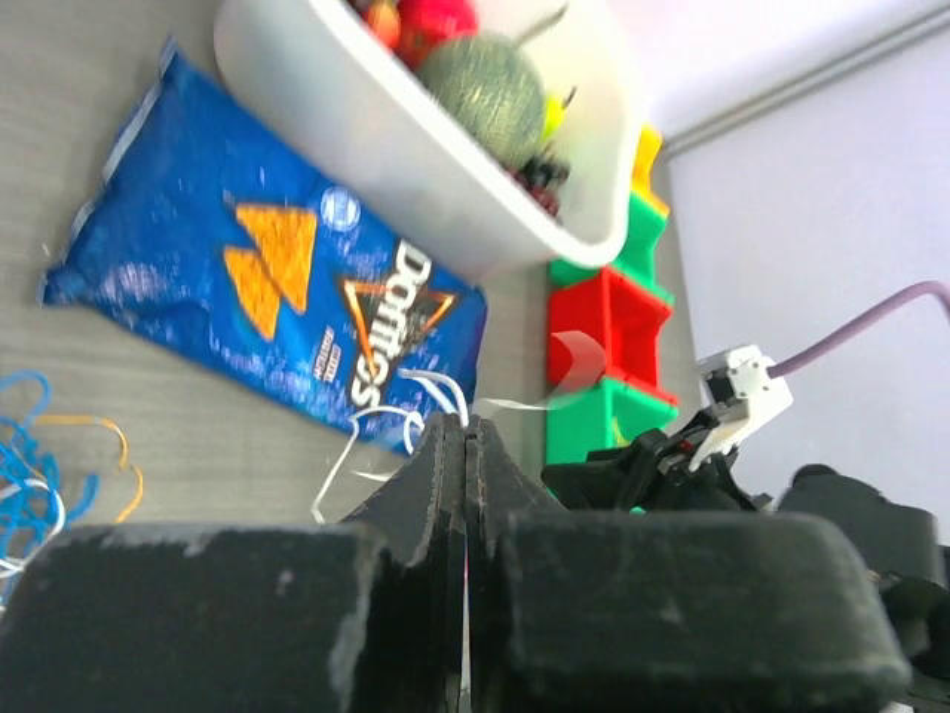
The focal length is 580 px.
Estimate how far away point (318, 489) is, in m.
0.401
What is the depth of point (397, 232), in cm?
46.6
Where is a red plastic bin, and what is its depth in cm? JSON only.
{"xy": [621, 303], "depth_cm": 64.1}
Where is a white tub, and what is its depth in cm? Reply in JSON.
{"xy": [302, 63], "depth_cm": 34.1}
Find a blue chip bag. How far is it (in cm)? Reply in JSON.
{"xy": [218, 245], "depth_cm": 34.7}
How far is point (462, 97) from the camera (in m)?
0.444
